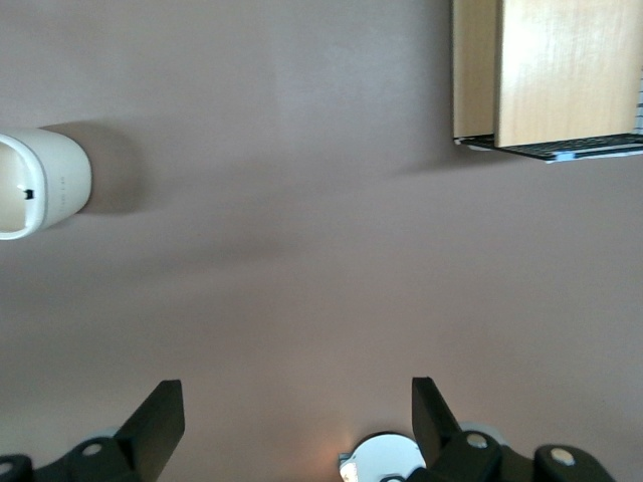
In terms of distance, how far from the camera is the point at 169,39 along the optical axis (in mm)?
534

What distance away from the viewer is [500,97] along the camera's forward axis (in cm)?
42.4

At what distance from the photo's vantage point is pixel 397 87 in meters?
0.563

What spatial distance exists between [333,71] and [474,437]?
54.5 cm

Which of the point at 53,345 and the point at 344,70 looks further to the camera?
the point at 53,345

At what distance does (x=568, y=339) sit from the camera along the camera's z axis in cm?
70.2

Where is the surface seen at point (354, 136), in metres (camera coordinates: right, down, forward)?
(0.042, -0.159, 0.581)

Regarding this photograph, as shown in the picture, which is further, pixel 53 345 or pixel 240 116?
pixel 53 345

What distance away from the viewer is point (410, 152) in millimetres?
591

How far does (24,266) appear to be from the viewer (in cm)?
62.8

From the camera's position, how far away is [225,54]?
1.779 ft

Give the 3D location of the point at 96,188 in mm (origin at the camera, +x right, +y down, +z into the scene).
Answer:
(-354, -83, 594)

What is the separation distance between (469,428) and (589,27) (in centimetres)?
69.0

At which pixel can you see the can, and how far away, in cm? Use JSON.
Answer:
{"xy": [39, 182], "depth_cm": 46.5}

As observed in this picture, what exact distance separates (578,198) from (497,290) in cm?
19.6

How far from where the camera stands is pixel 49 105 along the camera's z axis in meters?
0.555

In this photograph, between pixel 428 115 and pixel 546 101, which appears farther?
pixel 428 115

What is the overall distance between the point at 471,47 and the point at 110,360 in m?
0.767
